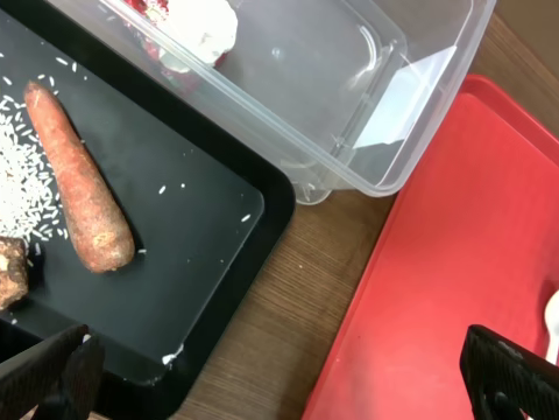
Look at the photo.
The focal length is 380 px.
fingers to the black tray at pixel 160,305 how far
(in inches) 7.8 inches.
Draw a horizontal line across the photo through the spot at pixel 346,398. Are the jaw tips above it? Yes.
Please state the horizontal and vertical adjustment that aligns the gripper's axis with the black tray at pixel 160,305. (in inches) It's 3.4 inches left and 4.3 inches down in the gripper's frame.
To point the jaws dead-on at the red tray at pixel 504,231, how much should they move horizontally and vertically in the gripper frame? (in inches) The sideways and vertical offset from the gripper's axis to the red tray at pixel 504,231 is 9.2 inches right and 4.7 inches down.
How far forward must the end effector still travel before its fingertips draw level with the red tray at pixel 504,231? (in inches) Something like 10.7 inches.
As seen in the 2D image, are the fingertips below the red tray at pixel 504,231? Yes.
